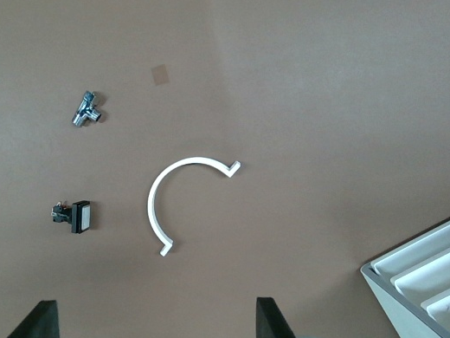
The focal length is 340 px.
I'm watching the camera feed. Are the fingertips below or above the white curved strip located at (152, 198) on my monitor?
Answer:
Below
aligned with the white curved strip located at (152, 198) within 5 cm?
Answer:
Yes
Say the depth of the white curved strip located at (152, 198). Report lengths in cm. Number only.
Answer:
54.9
